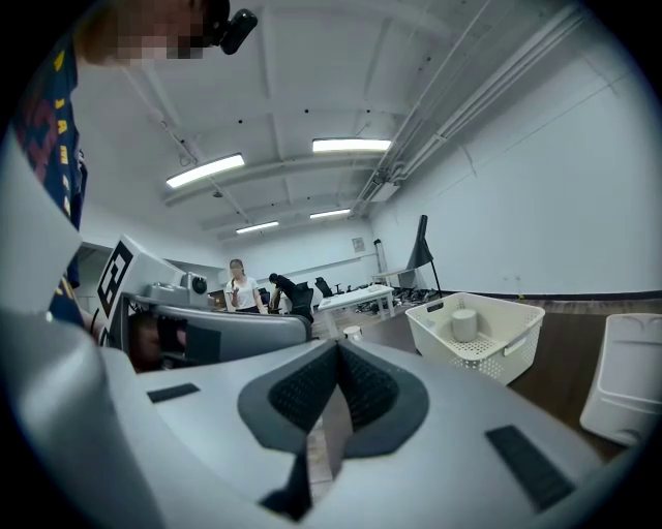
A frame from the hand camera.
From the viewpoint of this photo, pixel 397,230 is 443 cm away.
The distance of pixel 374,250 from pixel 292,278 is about 323 cm.
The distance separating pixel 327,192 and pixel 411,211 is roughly 240 cm.
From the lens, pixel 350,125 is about 229 cm away.
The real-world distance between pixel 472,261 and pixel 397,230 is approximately 240 cm.
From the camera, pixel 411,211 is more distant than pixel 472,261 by 136 cm.
